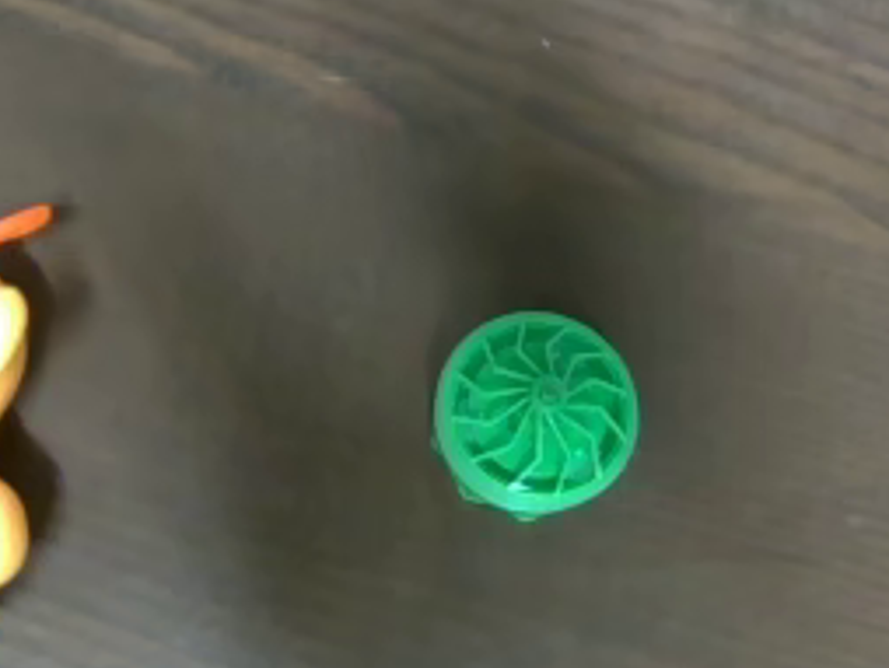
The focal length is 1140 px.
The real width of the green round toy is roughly 5.1 cm.
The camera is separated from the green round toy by 28.3 cm.
